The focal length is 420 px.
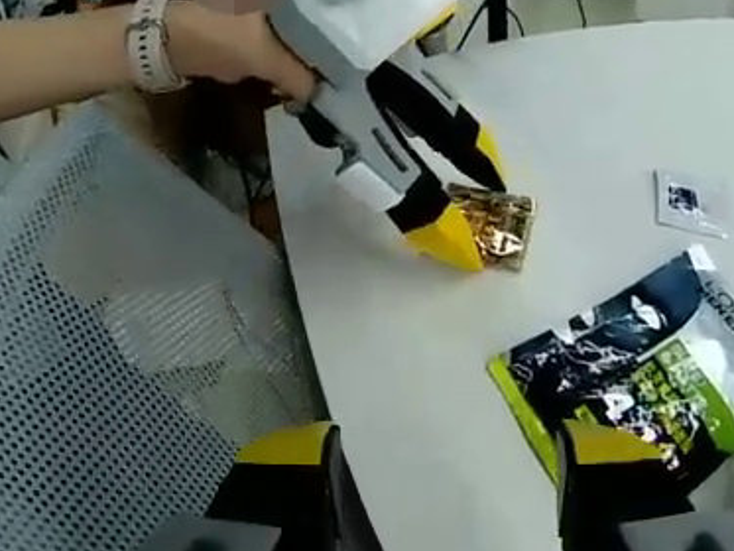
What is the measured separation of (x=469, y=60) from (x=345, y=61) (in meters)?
0.330

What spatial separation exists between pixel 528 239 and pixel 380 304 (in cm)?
9.6

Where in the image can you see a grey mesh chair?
(81, 380)

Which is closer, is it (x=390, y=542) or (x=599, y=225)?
(x=390, y=542)

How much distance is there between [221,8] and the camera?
16.8 cm

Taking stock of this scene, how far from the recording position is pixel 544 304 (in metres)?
0.212

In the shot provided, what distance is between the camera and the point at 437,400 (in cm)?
19.5

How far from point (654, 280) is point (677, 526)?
0.192 meters

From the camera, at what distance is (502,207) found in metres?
0.241

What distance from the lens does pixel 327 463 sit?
0.094 metres

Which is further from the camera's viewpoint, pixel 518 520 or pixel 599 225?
pixel 599 225

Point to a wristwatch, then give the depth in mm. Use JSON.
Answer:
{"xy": [150, 38], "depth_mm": 163}

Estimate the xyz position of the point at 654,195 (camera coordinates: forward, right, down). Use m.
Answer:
(0.238, 0.201, -0.055)

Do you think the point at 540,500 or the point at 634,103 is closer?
the point at 540,500

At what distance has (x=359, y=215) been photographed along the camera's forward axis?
0.956ft

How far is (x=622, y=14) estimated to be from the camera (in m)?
2.120

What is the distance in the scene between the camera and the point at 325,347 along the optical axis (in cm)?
23.1

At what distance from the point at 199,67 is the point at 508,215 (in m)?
0.195

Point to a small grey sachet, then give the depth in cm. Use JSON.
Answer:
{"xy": [691, 199], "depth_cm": 22.5}

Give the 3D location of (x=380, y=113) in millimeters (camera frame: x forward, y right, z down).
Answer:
(192, 5, -79)

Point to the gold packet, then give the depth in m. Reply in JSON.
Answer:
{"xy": [498, 229], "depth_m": 0.235}
